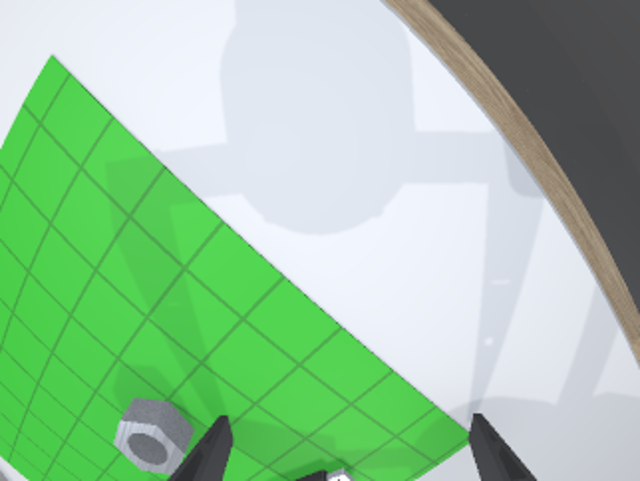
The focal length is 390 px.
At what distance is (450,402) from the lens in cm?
15.2

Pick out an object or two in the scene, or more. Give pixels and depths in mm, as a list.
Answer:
- nut (160, 426): 141 mm

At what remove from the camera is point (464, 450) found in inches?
6.31

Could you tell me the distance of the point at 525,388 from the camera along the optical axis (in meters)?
0.150

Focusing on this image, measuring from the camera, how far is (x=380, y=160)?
12.7 centimetres

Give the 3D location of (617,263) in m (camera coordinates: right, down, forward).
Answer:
(0.806, 0.044, 0.838)

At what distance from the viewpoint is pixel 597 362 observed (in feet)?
0.478

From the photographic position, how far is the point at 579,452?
0.532 feet

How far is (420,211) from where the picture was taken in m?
0.131

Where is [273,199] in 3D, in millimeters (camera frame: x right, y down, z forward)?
(-16, -14, 132)

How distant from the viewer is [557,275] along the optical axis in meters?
0.135
